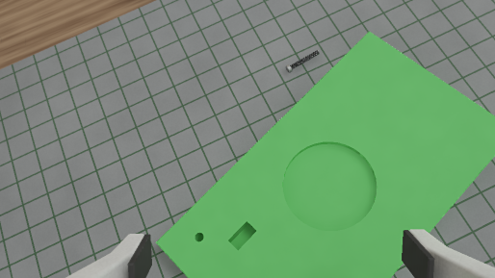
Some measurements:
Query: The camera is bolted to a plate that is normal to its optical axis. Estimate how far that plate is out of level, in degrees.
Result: About 24 deg.
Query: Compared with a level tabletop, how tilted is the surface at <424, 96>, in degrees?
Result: About 0 deg.
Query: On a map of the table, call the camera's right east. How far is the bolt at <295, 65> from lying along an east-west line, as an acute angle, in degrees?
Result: About 30 deg.
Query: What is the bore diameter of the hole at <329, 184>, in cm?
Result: About 5 cm.
